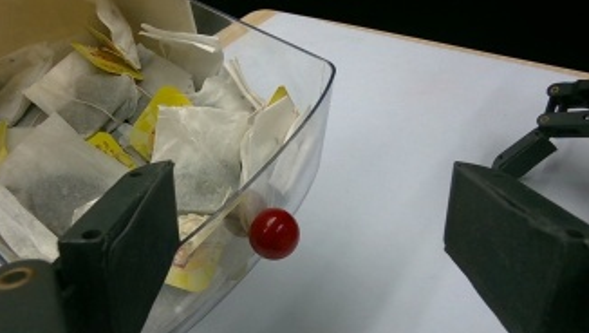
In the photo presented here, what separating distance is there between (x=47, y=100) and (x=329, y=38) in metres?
0.36

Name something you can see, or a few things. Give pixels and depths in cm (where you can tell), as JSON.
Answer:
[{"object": "small red knob", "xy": [275, 234], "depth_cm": 12.8}, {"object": "clear wall", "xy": [297, 149]}]

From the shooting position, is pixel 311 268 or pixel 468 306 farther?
pixel 311 268

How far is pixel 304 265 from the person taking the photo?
0.845 ft

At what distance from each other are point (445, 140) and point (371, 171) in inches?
2.75

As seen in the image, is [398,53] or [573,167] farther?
[398,53]

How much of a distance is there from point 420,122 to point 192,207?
0.26m

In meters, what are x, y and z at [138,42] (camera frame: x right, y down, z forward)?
(-0.079, -0.063, 0.195)

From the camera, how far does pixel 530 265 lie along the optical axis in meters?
0.07

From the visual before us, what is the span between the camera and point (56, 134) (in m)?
0.15

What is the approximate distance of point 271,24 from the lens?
52.2 centimetres

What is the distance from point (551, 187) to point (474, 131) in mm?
74

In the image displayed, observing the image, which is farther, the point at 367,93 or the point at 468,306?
the point at 367,93

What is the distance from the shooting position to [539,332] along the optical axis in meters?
0.07

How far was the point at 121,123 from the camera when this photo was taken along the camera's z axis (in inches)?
6.87

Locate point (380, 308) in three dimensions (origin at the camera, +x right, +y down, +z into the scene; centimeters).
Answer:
(5.0, 8.3, 23.2)

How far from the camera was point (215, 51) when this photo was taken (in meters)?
0.17

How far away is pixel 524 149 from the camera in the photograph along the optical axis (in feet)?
0.87
